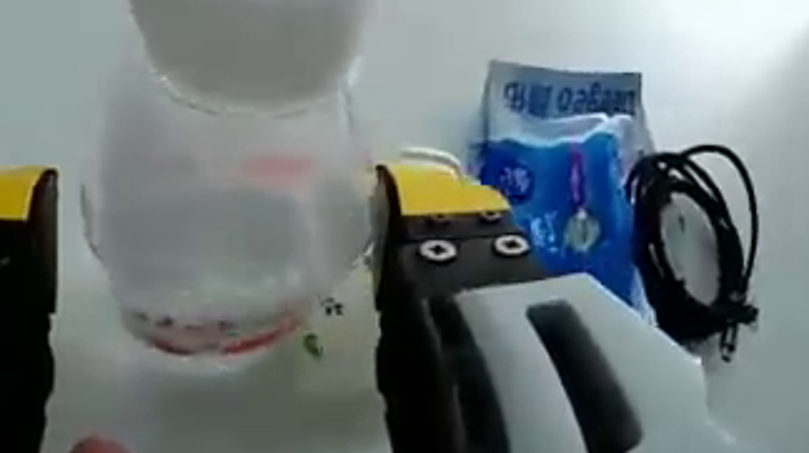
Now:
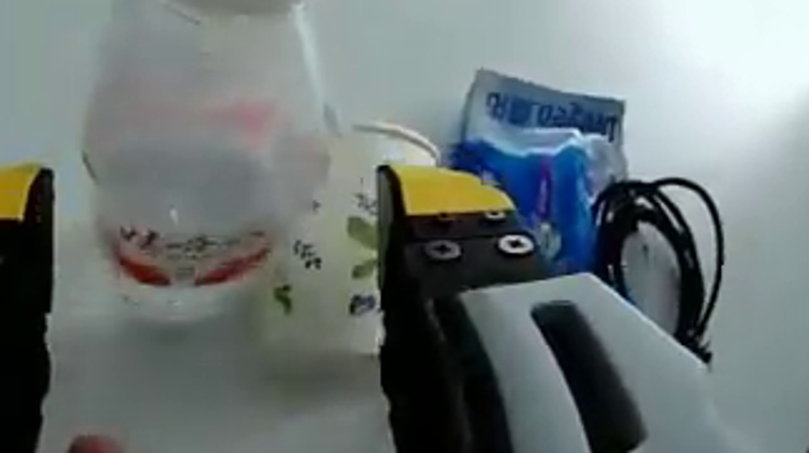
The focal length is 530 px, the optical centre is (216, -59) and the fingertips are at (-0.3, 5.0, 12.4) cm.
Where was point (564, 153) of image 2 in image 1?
[594, 140]
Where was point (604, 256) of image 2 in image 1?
[643, 232]
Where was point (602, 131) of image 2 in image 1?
[623, 108]
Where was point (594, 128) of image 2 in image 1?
[616, 107]
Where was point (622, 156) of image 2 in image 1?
[646, 130]
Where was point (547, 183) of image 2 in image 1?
[578, 171]
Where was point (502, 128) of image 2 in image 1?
[524, 121]
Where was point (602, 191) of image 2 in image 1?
[632, 168]
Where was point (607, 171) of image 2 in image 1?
[635, 148]
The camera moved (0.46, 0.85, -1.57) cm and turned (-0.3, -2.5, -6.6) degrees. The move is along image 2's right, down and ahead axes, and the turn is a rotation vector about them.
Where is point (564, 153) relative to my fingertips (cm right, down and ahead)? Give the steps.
In image 1: (594, 140)
Lens distortion: too large to triangulate
Depth ≈ 18.1 cm
Right of the camera ≈ 15.2 cm
Down from the camera ≈ 9.3 cm
Offset = (right, down, depth) - fingertips = (15.2, 9.3, 18.1) - (-0.3, 5.0, 12.4) = (15.5, 4.3, 5.7) cm
Would the fingertips close on that exact spot? no
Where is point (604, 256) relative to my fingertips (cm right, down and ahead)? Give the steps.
In image 1: (643, 232)
Lens distortion: too large to triangulate
Depth ≈ 15.2 cm
Right of the camera ≈ 16.9 cm
Down from the camera ≈ 13.7 cm
Offset = (right, down, depth) - fingertips = (16.9, 13.7, 15.2) - (-0.3, 5.0, 12.4) = (17.2, 8.7, 2.8) cm
Would the fingertips close on that exact spot? no
